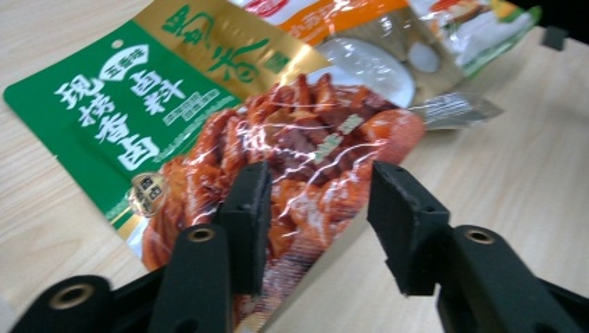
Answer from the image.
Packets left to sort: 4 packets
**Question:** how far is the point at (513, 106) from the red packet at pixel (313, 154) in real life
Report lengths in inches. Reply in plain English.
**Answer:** Just about 7.8 in.

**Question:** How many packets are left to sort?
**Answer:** There are 4 packets left to sort.

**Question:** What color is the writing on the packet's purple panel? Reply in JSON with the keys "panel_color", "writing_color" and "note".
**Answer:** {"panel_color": "green", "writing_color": "white", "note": "The panel is green, not purple."}

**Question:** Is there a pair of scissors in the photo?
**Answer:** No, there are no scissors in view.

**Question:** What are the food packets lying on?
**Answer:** A light wood-grain surface.

